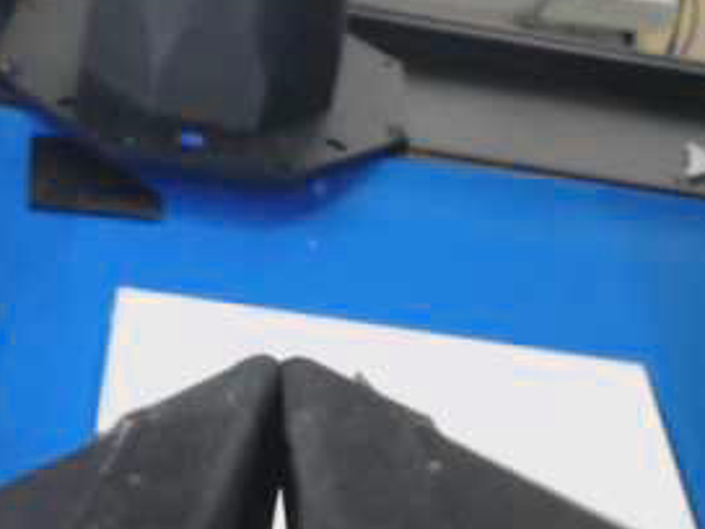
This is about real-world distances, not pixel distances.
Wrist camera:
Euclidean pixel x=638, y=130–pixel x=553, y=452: 0.307 m.
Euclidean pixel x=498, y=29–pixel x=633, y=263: 0.209 m.
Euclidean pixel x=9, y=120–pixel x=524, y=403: 0.279 m.
